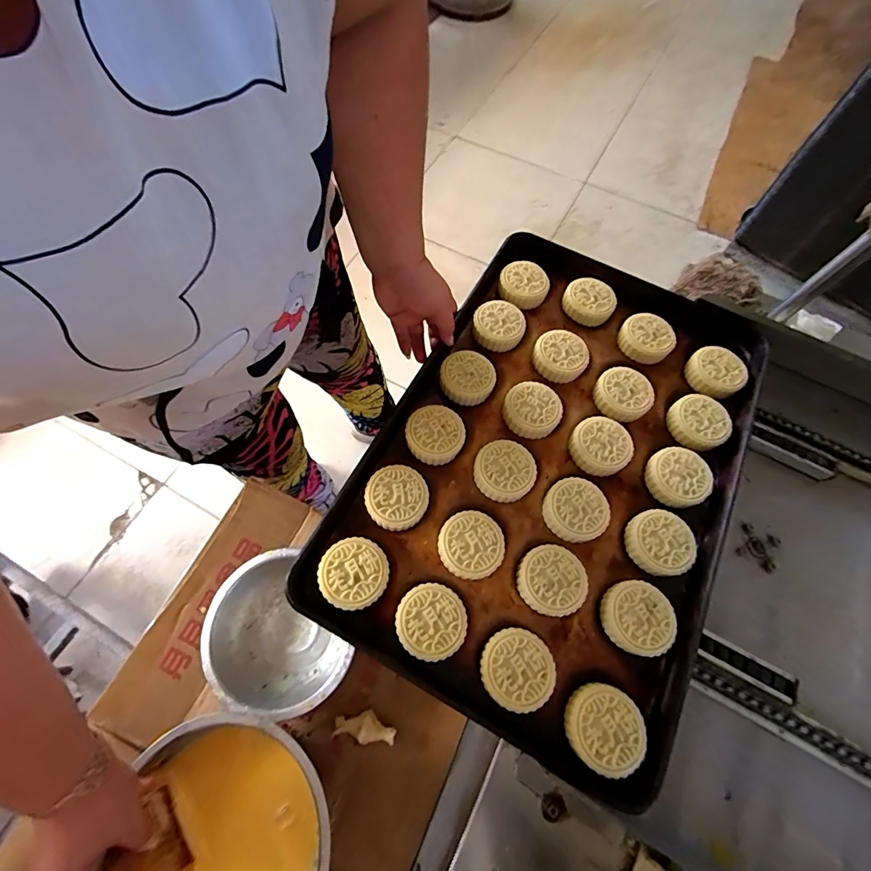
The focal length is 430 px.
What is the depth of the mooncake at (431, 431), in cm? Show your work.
Endpoints: (435, 404), (435, 466)
Physical span ~ 7.4 cm
Apparent span = 466 - 404 = 62 px
Depth = focal length * physical span / apparent span = 430 * 7.4 / 62 = 51.3 cm
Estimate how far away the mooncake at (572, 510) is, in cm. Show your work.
Endpoints: (541, 510), (610, 510)
Physical span ~ 7.9 cm
Apparent span = 610 - 541 = 69 px
Depth = focal length * physical span / apparent span = 430 * 7.9 / 69 = 49.2 cm
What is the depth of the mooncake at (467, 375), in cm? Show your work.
Endpoints: (439, 378), (496, 378)
Physical span ~ 7.4 cm
Apparent span = 496 - 439 = 57 px
Depth = focal length * physical span / apparent span = 430 * 7.4 / 57 = 55.8 cm
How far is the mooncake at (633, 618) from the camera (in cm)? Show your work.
Endpoints: (599, 618), (676, 619)
Physical span ~ 8.0 cm
Apparent span = sqrt((676 - 599)**2 + (619 - 618)**2) = 77 px
Depth = focal length * physical span / apparent span = 430 * 8.0 / 77 = 44.7 cm
